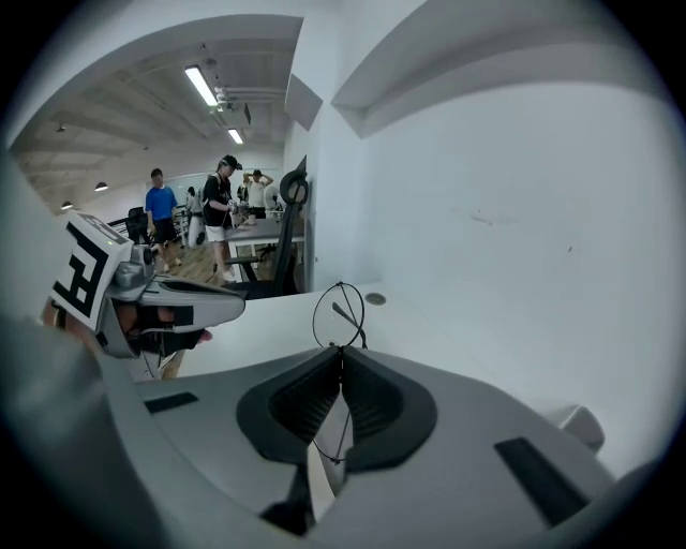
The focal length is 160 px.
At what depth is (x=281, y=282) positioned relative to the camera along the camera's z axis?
72.2cm

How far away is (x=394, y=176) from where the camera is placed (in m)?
0.457

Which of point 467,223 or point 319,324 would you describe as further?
point 319,324

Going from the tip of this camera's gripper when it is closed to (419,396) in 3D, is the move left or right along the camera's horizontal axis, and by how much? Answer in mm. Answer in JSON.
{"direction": "right", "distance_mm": 37}

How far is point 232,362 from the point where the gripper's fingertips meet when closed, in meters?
0.284

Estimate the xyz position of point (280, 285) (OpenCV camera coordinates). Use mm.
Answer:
(-301, 70, 727)

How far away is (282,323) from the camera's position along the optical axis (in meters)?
0.372

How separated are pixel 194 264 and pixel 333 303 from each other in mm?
3062

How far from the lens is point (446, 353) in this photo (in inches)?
12.06

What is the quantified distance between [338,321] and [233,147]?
5736mm

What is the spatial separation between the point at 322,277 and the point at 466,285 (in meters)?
0.651

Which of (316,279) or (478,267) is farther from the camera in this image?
(316,279)

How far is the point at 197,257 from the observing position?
2404 mm

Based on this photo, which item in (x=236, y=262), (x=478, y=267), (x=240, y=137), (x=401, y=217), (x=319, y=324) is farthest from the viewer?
(x=240, y=137)

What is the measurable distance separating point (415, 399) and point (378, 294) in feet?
1.580

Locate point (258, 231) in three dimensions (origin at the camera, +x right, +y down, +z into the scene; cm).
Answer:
(-74.6, -34.9, 129.4)

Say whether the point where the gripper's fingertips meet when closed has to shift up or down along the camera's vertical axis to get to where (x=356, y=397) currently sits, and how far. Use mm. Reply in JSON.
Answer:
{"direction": "down", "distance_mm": 25}

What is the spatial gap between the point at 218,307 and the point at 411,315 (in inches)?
17.22

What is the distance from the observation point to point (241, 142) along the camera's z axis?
337.7 centimetres

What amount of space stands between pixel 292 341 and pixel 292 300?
0.500ft

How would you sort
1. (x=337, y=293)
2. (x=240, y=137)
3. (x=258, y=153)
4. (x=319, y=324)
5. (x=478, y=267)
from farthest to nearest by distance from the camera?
1. (x=258, y=153)
2. (x=240, y=137)
3. (x=337, y=293)
4. (x=319, y=324)
5. (x=478, y=267)

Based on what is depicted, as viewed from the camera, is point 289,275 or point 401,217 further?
point 289,275

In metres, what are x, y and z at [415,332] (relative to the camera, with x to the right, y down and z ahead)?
(0.176, 0.154, 0.368)

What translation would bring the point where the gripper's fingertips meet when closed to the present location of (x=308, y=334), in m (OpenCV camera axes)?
(-0.076, 0.091, 0.244)

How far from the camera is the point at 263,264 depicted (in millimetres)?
2369

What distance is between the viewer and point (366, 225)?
66.4 cm

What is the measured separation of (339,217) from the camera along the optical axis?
2.362 feet
